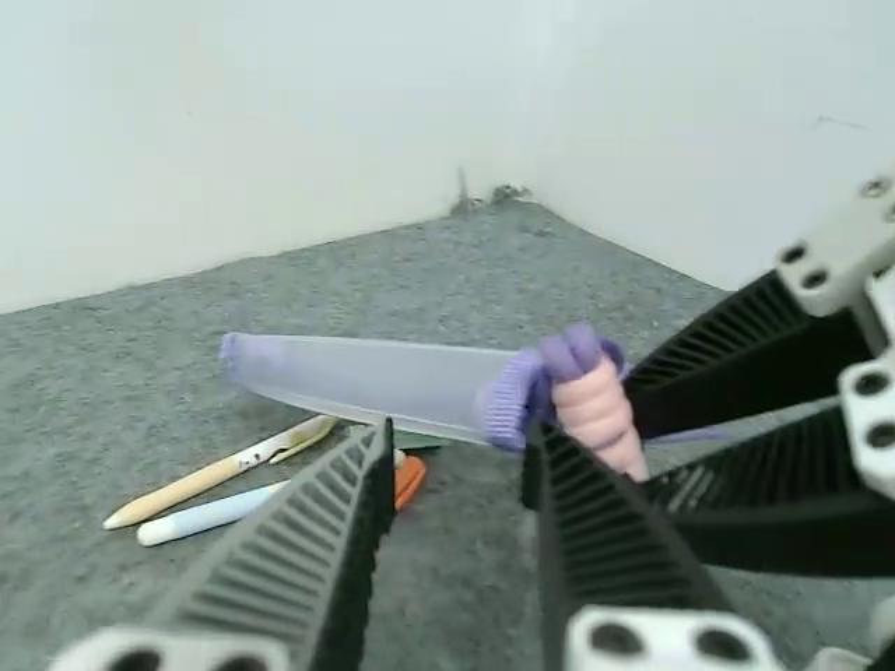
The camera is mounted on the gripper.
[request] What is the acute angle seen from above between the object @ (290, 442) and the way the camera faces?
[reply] Approximately 40 deg.
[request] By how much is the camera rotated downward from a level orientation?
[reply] Approximately 31 deg.
